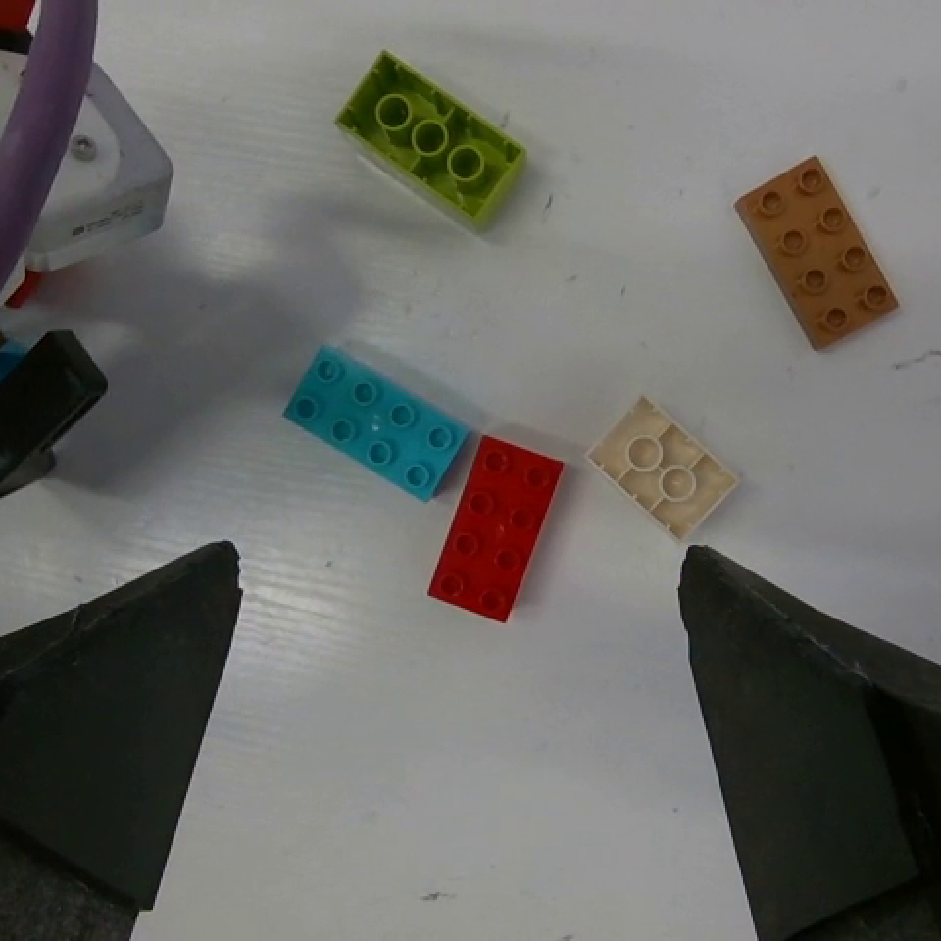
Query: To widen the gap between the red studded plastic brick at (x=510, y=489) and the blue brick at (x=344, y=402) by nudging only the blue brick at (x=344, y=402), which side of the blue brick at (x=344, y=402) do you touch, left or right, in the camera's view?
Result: Right
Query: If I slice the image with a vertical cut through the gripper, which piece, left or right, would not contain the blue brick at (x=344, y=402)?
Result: Right
